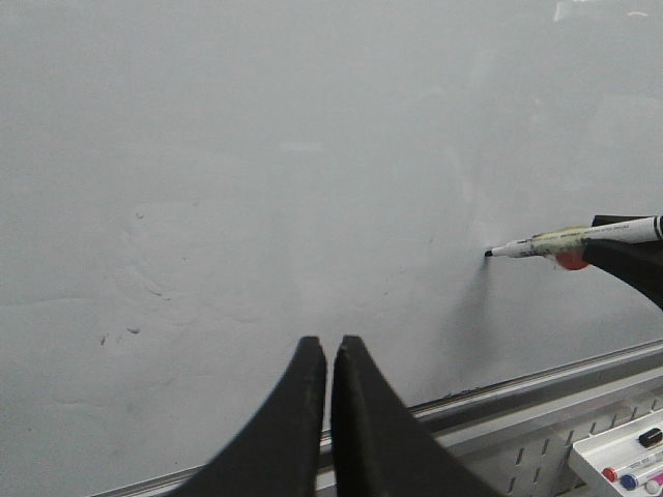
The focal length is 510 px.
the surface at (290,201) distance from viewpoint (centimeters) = 33
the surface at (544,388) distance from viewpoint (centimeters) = 53
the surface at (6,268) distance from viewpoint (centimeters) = 27
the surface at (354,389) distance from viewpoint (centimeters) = 9
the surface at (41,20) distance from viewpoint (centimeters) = 24
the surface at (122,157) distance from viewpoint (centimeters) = 28
